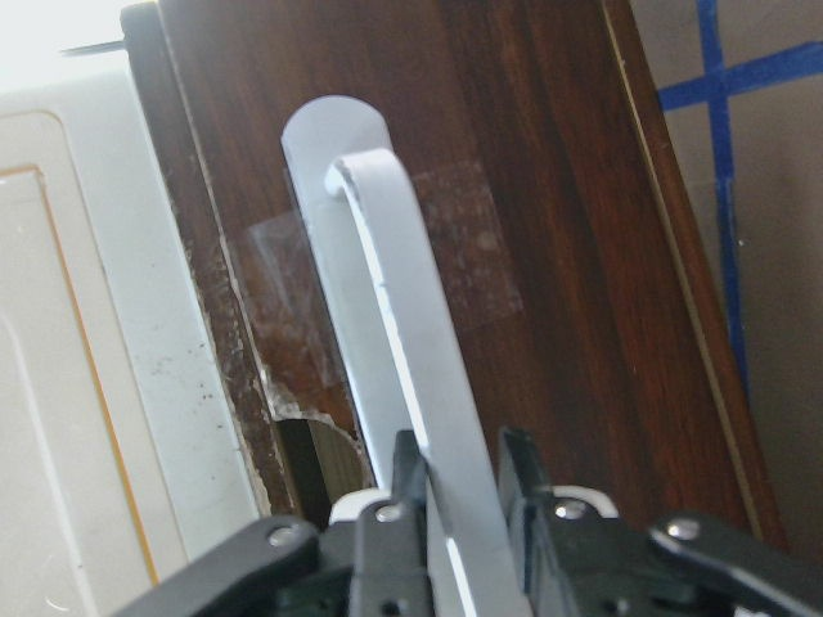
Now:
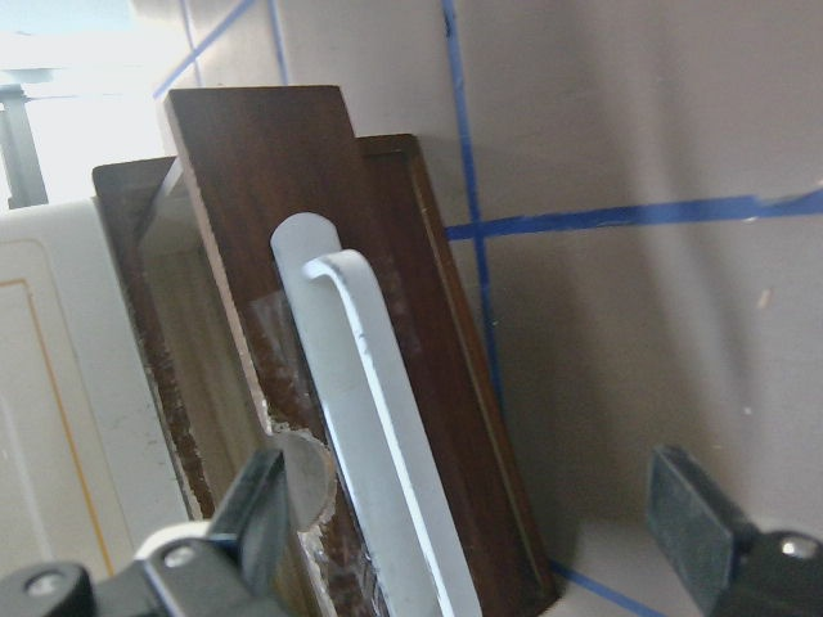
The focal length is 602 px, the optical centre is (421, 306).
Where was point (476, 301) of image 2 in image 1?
[704, 206]
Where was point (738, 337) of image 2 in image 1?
out of view
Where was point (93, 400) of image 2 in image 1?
[126, 334]
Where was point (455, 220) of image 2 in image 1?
[677, 74]
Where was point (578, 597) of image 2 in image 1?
out of view
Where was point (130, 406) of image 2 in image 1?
[176, 346]
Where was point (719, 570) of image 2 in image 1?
on the gripper
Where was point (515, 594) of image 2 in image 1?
out of view
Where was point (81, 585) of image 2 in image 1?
on the gripper
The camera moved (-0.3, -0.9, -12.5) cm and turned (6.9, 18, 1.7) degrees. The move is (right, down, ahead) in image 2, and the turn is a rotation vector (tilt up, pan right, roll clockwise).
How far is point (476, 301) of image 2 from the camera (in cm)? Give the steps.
Same point in image 1: (704, 206)
Lens distortion: small
Corrected for the turn = (704, 206) rotated by (-6.9, -18, -1.7) degrees = (493, 280)
Parallax in y = 280 − 301 = -21 px
Pixels from centre = 280 − 306 = -26 px
Depth = (focal length × move down − pixels from centre × move ahead) / parallax = (602 × (-0.9) − (-26) × (-12.5)) / (-21) = (-541.8 − 325) / (-21) = -866.8 / (-21) = 41.3 cm
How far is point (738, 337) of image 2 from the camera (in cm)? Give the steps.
Same point in image 1: out of view, so can't triangulate
Estimated depth ≈ 27.3 cm
